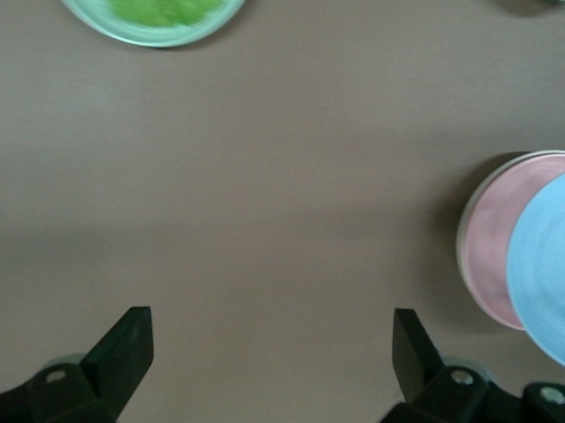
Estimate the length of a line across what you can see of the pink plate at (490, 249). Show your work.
True size ≈ 18.1 cm
Opposite edges: (479, 304), (542, 151)
Apparent size = sqrt((542 - 479)^2 + (304 - 151)^2) = 165 px
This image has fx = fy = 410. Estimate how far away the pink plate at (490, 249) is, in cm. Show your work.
Depth = focal length * true size / apparent size = 410 * 18.1 / 165 = 45.0 cm
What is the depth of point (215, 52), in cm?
42.2
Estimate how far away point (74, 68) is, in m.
0.414
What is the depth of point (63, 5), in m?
0.404
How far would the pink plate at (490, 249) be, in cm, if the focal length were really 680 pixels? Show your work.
Depth = focal length * true size / apparent size = 680 * 18.1 / 165 = 74.6 cm
